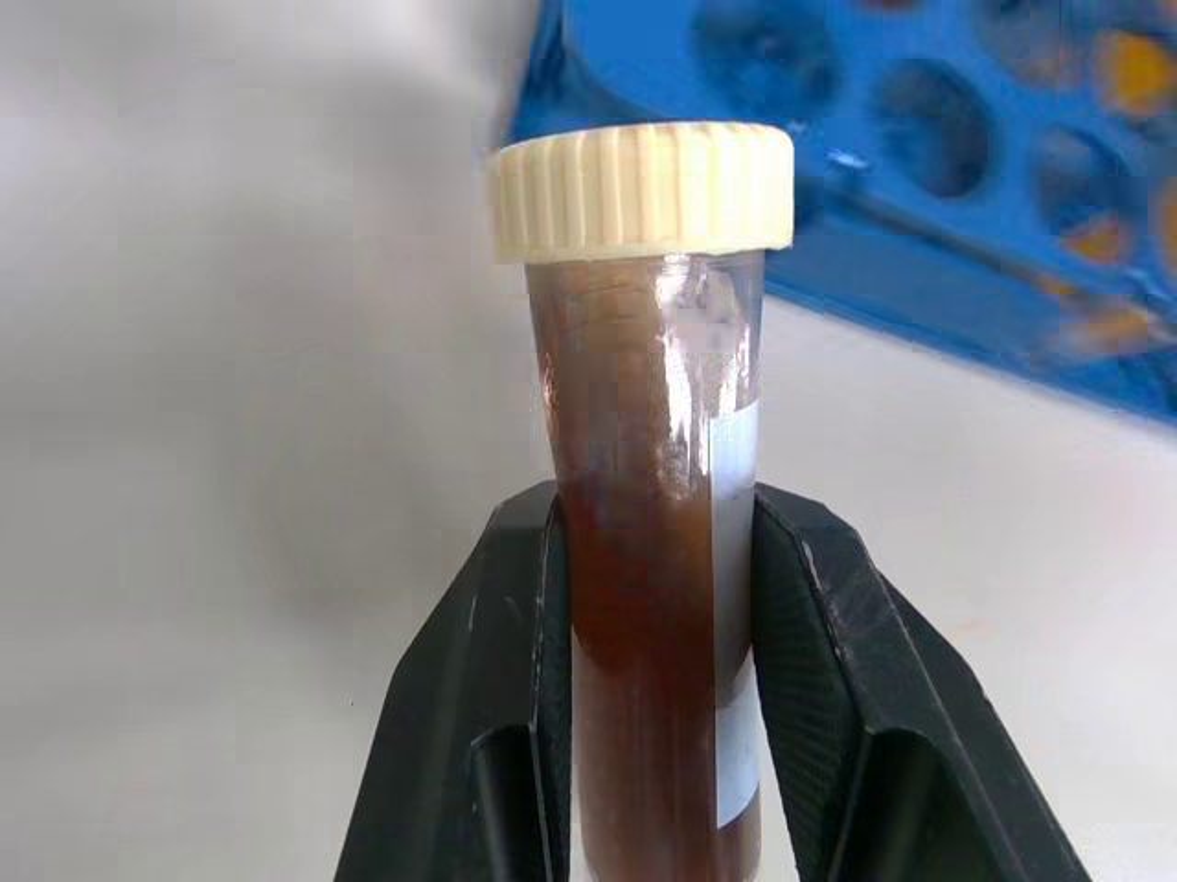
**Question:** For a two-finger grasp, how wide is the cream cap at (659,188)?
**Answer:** Approximately 1.2 cm.

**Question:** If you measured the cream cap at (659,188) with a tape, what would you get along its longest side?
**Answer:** Approximately 3.3 cm.

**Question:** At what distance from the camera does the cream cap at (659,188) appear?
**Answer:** Approximately 7.1 cm.

